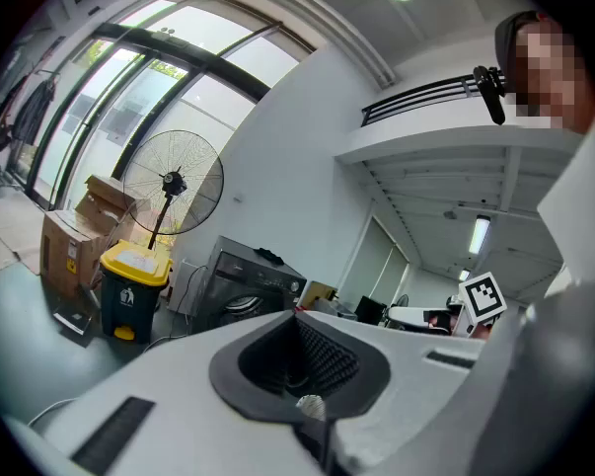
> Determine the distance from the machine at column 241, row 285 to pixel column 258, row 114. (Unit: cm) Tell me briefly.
165 cm
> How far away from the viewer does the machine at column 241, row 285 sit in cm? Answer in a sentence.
The camera is 75 cm from the machine at column 241, row 285.
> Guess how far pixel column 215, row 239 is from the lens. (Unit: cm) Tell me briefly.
Depth: 133 cm.
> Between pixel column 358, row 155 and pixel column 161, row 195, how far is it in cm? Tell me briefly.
207 cm or so.
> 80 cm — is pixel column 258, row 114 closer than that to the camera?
no
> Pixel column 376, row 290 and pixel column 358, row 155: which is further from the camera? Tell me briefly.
Farther: pixel column 376, row 290
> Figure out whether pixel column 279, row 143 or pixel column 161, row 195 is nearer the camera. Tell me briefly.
pixel column 161, row 195
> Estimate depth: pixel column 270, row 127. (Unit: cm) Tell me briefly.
Somewhere near 139 cm.
